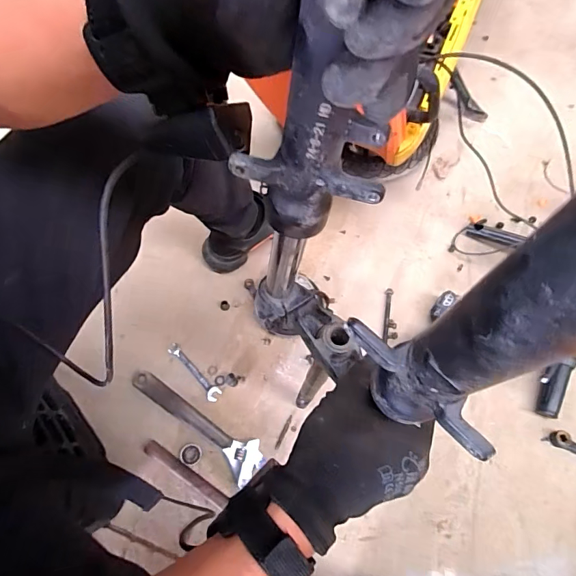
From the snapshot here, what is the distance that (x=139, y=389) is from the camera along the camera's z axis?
0.707 m

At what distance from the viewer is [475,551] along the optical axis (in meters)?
0.626

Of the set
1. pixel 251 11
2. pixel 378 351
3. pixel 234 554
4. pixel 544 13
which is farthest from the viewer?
pixel 544 13

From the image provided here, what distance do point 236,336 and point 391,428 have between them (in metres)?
0.532

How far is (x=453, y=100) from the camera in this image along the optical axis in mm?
1055

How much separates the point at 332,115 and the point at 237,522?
0.232 metres

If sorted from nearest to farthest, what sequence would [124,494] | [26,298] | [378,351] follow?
[378,351] → [26,298] → [124,494]

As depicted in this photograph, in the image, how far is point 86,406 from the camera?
0.687 metres

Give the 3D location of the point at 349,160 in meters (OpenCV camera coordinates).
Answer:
(0.135, -0.277, 0.892)

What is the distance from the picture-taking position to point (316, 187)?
23.8 centimetres

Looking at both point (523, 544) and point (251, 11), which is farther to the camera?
point (523, 544)

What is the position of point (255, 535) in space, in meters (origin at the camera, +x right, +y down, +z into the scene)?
(-0.019, 0.142, 0.226)

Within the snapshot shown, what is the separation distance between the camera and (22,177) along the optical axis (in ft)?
1.188

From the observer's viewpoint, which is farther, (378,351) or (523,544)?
(523,544)

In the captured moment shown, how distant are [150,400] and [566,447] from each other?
738mm

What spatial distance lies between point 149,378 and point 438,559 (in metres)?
0.564

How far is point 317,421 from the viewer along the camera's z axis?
0.863 ft

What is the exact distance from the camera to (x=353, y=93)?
16.6 centimetres

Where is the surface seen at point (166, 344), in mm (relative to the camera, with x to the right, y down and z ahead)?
(-223, 105, 745)

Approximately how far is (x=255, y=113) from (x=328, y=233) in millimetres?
307

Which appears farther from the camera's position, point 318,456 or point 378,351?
point 318,456

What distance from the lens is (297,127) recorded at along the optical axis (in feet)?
0.667

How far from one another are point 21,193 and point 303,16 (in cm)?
31.4
